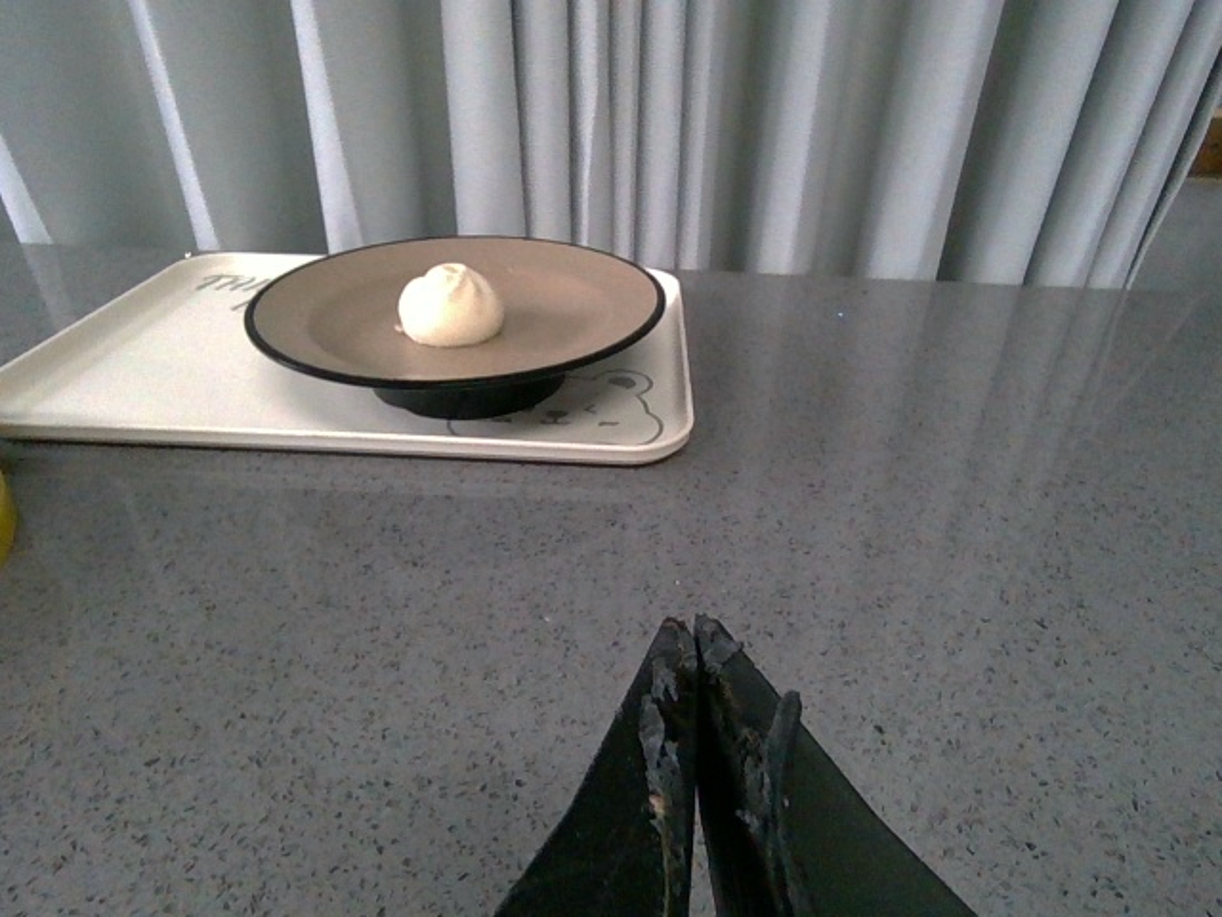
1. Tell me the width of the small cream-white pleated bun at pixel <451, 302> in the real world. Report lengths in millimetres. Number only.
59
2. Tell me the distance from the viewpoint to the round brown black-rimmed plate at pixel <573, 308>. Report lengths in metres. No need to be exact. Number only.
0.48
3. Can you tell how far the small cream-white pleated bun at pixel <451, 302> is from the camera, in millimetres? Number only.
418
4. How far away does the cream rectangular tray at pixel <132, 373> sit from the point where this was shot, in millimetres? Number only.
456
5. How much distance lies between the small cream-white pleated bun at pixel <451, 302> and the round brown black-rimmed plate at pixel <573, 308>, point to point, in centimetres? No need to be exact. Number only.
9
